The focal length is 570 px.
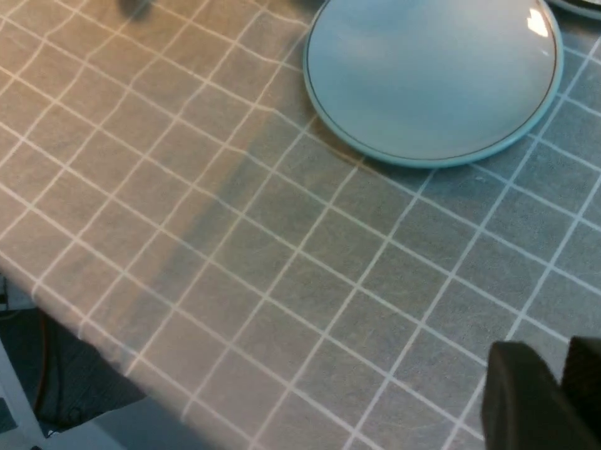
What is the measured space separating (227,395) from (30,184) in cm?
22.3

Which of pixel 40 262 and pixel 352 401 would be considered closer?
pixel 352 401

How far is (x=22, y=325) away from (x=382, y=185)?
988 mm

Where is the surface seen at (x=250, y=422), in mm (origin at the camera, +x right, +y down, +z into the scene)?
(-31, 122, 352)

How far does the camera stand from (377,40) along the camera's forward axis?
42.4 centimetres

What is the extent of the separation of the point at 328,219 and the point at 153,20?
0.233 meters

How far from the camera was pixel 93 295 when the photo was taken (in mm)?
399

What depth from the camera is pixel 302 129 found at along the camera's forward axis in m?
0.421

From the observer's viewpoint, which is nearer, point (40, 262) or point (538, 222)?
point (538, 222)

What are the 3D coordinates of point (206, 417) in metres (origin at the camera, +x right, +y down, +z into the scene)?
(-0.058, 0.120, 0.357)

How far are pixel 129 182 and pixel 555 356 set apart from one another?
1.035 feet

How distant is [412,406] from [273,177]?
183 mm

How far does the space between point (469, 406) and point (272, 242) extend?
166 millimetres

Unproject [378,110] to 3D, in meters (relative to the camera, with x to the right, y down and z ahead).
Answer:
(0.055, -0.081, 0.402)

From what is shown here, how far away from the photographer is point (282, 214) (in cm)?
39.9

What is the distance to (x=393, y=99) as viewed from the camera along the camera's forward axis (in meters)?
0.404

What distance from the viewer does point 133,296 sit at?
0.394 m

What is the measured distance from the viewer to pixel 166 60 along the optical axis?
463 millimetres

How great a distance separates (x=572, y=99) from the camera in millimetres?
397

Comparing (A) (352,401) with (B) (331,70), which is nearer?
(A) (352,401)

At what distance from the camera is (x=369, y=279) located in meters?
0.373
